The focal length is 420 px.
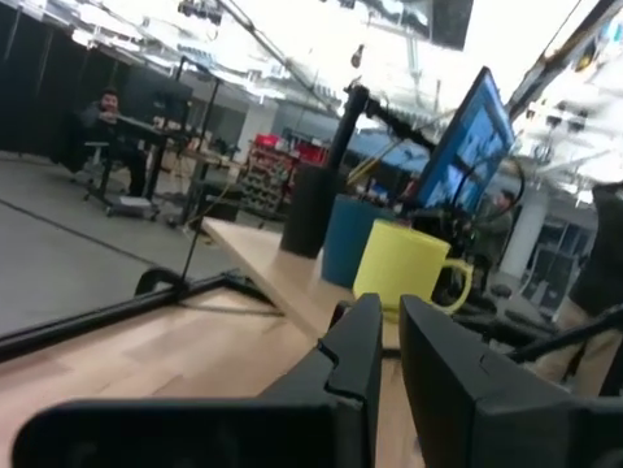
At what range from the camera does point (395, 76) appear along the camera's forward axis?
4.98m

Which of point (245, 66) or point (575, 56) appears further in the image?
point (245, 66)

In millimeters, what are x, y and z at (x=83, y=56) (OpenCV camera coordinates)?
(-2685, -2100, 5248)

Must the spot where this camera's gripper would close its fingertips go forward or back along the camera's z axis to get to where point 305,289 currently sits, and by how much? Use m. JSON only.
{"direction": "forward", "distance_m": 0.354}

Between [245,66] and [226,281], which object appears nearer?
[226,281]

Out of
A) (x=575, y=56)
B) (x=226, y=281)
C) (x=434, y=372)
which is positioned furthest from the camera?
(x=575, y=56)

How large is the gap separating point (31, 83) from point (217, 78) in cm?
195.6

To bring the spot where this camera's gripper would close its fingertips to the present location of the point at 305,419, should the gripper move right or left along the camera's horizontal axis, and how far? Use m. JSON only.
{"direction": "left", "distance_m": 0.021}

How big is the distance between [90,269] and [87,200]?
192.2 centimetres

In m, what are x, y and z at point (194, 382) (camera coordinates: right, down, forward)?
(-0.161, 0.206, 0.596)

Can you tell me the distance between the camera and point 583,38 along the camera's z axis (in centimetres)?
244.7

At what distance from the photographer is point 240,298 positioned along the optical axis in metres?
0.95

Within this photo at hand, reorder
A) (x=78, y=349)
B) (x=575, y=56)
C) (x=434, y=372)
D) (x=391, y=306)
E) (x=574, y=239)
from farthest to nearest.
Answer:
(x=574, y=239), (x=575, y=56), (x=78, y=349), (x=391, y=306), (x=434, y=372)

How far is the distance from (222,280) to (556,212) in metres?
4.55

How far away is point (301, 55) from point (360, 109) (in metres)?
4.46

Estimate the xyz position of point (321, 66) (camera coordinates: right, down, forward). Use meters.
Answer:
(0.128, -2.037, 5.160)

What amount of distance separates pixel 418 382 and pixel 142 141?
4.90m

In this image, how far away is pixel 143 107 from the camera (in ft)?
14.84

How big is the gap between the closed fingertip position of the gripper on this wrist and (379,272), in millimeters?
323

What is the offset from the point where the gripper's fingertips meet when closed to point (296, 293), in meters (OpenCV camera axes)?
(-0.035, 0.040, 0.325)

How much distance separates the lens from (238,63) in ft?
17.34

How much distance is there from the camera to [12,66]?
4.68 m

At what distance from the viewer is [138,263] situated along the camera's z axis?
10.682 feet

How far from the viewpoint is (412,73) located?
4.87 metres

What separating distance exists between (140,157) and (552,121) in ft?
15.23

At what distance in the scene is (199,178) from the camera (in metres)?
4.92

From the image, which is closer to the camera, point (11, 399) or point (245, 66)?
point (11, 399)
